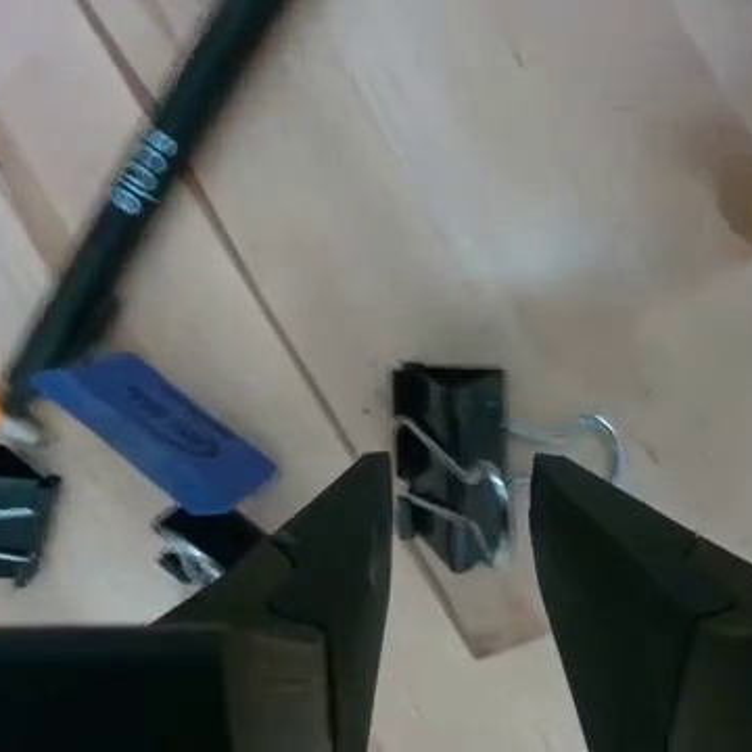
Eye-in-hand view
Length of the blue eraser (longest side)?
Approx. 4 cm.
